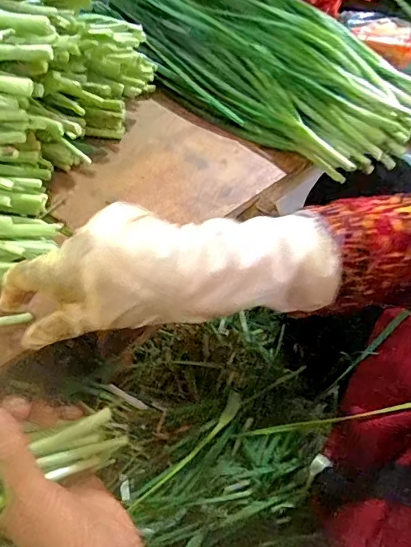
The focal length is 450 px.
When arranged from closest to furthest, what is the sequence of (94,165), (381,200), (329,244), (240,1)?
(329,244) → (381,200) → (94,165) → (240,1)

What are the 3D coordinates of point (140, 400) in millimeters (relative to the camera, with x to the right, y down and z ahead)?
(-81, 155, 514)

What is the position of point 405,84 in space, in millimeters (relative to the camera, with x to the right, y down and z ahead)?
(170, -163, 449)

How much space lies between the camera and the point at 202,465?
489mm

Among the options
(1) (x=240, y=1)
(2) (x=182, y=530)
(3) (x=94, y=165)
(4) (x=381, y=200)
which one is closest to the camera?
(4) (x=381, y=200)

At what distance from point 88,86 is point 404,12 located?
38.4 centimetres

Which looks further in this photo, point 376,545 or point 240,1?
point 240,1

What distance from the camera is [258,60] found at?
461 mm

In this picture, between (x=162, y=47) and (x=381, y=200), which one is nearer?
(x=381, y=200)

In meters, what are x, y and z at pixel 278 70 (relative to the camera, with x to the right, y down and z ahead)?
(0.062, -0.186, 0.454)

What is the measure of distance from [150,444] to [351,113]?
391 mm

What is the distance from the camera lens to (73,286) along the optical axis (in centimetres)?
24.0

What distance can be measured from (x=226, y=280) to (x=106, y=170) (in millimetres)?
215

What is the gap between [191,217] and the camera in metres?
0.396

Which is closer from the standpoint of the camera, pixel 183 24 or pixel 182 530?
pixel 182 530

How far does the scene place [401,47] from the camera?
0.534m

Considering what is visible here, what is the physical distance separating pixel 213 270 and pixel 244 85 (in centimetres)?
27.7

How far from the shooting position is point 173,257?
247mm

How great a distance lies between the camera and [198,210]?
1.312ft

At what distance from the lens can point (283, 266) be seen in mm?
260

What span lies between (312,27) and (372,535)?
17.58 inches

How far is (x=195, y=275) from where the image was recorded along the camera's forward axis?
0.247 m

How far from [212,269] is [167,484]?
0.330 metres
